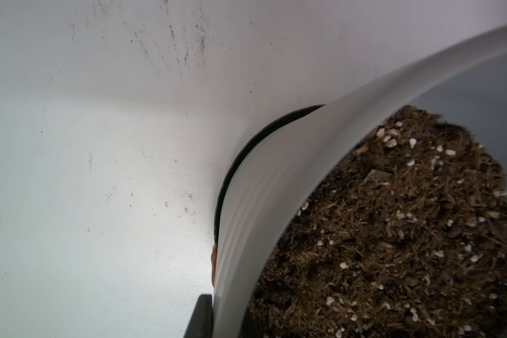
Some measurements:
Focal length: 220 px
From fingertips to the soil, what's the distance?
My estimate: 104 mm.

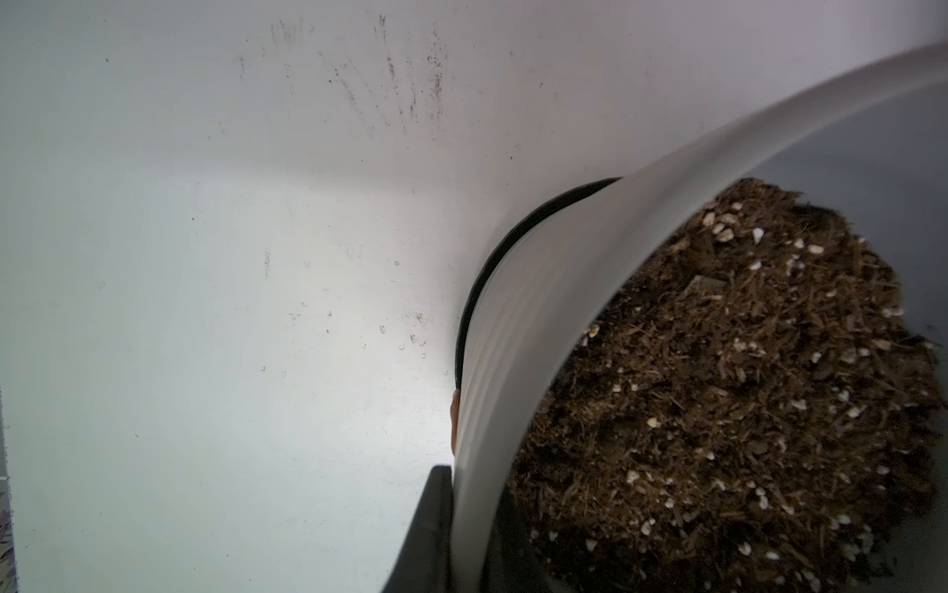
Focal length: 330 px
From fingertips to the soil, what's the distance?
My estimate: 101 mm.

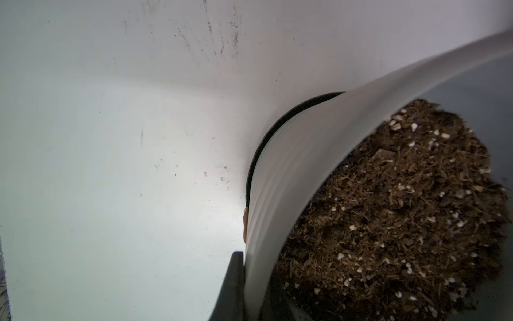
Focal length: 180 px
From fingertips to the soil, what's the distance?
My estimate: 118 mm.

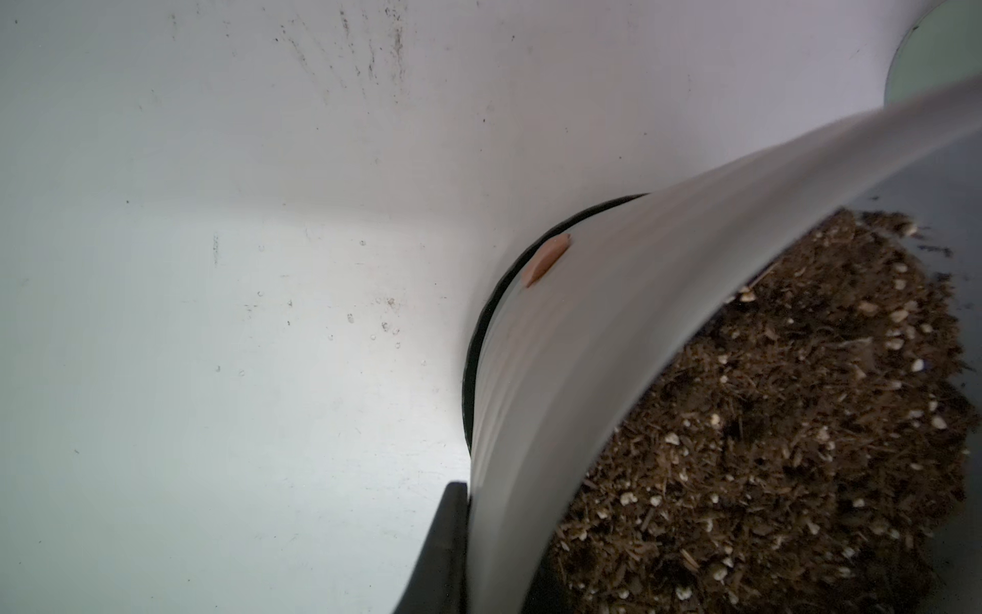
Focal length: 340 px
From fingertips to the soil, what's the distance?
My estimate: 108 mm.

